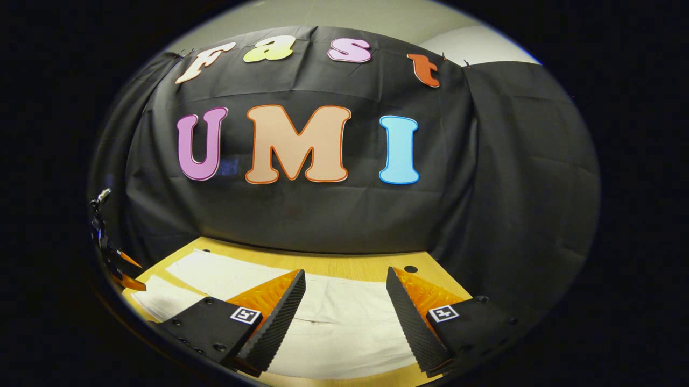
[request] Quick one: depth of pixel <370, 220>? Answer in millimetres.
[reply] 592 millimetres
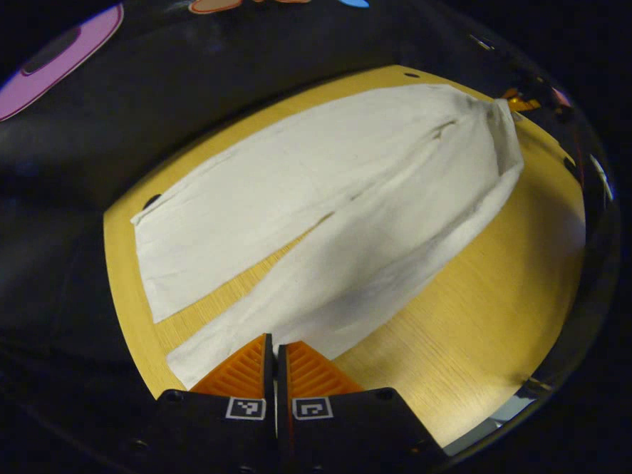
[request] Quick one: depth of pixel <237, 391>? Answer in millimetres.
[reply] 71 millimetres
